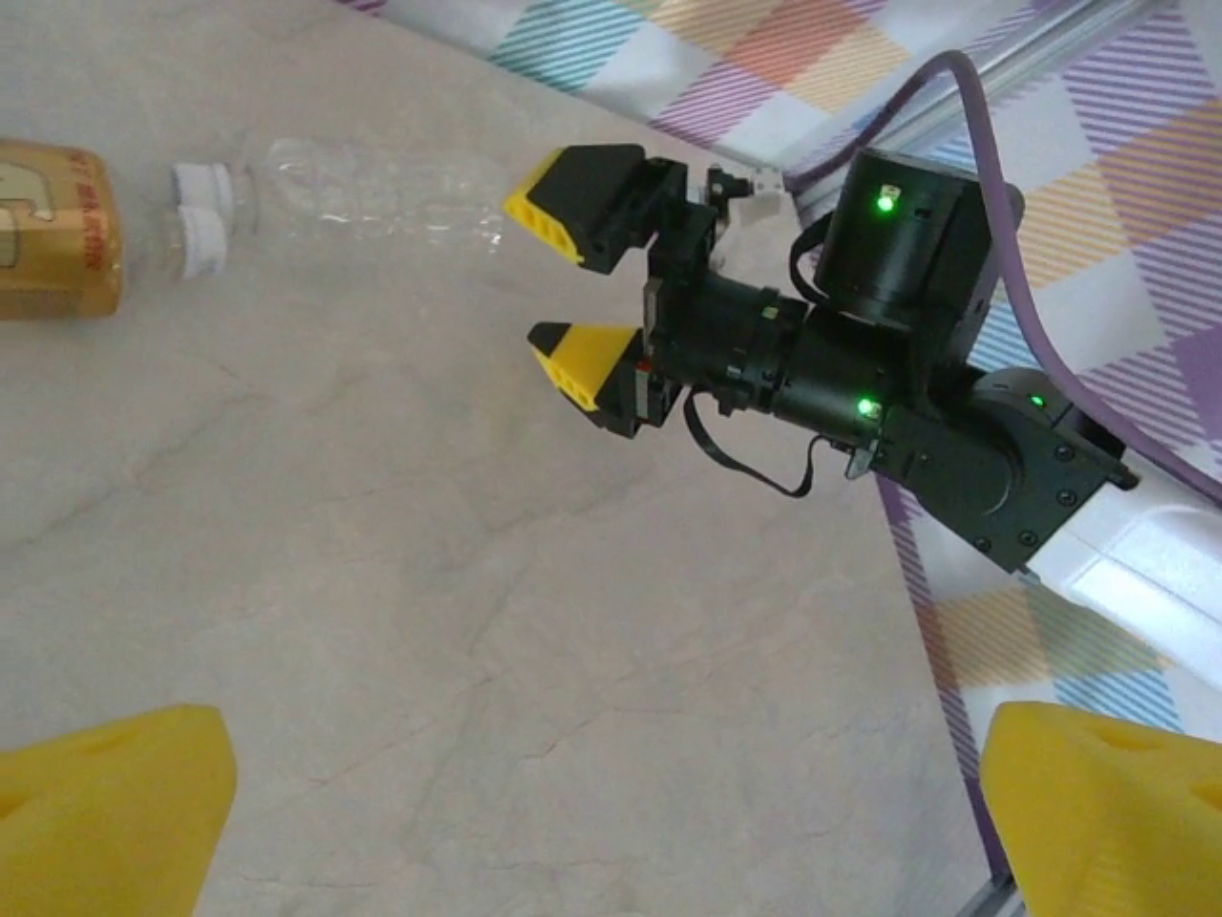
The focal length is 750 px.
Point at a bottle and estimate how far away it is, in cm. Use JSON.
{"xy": [316, 201], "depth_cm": 36.0}
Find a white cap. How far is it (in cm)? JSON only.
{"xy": [205, 239], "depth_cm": 31.6}
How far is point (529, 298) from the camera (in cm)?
49.9
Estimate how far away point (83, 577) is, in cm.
29.2
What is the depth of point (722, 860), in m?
0.464
